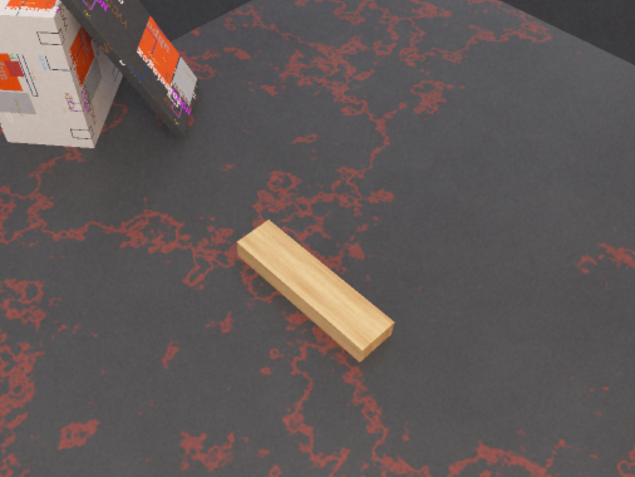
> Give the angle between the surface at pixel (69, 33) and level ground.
90 degrees
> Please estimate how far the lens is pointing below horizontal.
50 degrees
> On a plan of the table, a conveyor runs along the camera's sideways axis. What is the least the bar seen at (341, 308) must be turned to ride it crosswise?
49 degrees
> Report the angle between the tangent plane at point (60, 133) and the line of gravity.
0 degrees
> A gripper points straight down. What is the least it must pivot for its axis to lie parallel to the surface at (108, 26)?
29 degrees
